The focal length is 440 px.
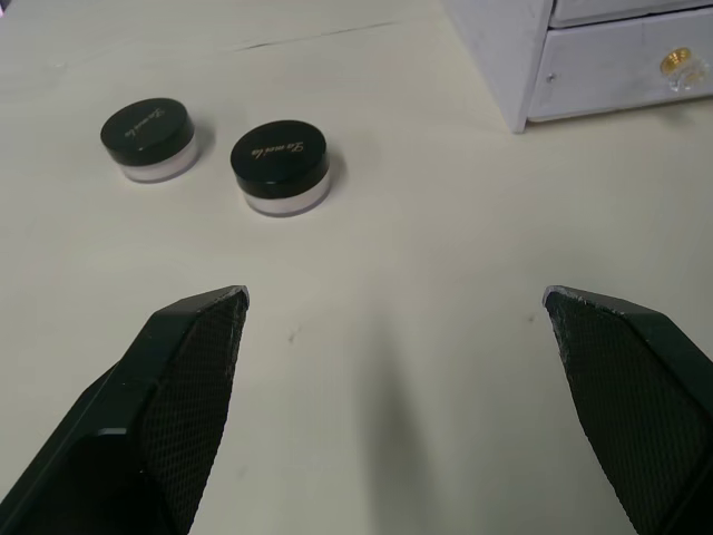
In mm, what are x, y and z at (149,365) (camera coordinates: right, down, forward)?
(-29, 15, 62)

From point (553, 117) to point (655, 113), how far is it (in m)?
0.06

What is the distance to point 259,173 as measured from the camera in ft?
0.76

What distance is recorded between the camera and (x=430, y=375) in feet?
0.58

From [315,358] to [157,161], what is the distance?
16.1 centimetres

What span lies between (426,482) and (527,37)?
0.22 meters

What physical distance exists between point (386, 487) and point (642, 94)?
252 mm

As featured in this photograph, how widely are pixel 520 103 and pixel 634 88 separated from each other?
0.07 m

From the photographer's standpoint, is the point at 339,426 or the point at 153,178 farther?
the point at 153,178

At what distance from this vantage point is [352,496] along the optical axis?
0.504 feet

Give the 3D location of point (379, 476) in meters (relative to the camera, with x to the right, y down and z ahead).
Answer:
(0.009, 0.077, 0.157)

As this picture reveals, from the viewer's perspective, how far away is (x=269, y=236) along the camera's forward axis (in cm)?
23.3

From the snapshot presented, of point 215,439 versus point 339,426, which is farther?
point 339,426

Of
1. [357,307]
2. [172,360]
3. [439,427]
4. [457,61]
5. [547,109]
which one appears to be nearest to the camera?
[172,360]

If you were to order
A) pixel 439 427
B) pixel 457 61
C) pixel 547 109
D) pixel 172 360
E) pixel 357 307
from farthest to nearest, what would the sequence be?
1. pixel 457 61
2. pixel 547 109
3. pixel 357 307
4. pixel 439 427
5. pixel 172 360

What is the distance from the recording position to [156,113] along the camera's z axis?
26.9 cm

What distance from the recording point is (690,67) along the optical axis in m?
0.24

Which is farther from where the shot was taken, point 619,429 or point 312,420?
point 312,420

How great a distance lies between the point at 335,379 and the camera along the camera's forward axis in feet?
0.59

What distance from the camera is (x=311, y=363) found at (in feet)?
0.61

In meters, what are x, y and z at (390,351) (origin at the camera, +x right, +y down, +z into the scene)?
(0.016, 0.037, 0.185)

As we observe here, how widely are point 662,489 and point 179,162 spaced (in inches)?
10.73

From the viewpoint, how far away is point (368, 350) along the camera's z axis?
0.19 meters
